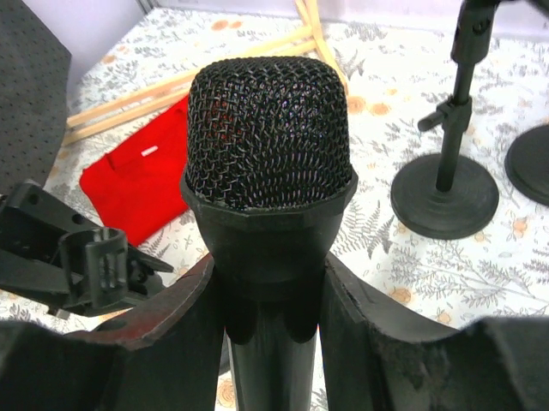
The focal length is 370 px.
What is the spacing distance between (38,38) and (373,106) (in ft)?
2.030

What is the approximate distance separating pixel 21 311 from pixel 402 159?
21.35 inches

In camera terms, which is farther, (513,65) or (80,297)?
(513,65)

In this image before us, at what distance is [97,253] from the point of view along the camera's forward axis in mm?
231

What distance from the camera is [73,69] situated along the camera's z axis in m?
0.808

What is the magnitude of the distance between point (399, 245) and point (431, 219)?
4.3cm

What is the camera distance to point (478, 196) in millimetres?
393

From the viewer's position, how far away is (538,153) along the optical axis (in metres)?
0.404

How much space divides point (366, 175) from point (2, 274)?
15.03 inches

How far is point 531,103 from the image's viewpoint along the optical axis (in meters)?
0.462

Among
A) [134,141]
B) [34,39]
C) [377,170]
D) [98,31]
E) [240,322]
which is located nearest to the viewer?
[240,322]

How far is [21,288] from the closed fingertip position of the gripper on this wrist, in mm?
206

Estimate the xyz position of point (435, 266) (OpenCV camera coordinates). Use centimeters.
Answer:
(16.7, 6.4, 38.4)

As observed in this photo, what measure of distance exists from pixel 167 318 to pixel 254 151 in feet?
0.137

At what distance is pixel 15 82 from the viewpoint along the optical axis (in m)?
0.583

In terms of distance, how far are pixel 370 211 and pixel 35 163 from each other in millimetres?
490

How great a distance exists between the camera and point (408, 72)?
0.546 metres

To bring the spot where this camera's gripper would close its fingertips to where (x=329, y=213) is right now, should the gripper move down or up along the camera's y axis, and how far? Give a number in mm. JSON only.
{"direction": "up", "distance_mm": 18}

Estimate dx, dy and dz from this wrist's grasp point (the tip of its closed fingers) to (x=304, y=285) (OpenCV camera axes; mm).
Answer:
(10, 4, -40)

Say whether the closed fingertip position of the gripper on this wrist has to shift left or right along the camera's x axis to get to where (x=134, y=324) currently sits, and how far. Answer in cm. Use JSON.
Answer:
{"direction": "left", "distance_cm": 2.7}

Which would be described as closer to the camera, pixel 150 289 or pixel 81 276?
pixel 81 276

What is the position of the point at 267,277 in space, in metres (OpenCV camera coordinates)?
(-0.002, 0.020, 0.103)

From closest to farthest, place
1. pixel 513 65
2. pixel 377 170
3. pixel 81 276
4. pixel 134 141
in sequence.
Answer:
pixel 81 276
pixel 377 170
pixel 513 65
pixel 134 141

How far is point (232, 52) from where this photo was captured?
27.32 inches

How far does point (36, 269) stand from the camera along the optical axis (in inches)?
10.16

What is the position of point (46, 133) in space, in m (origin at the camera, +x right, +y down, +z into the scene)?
(-0.367, -0.117, 0.593)

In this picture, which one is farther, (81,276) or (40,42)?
(40,42)
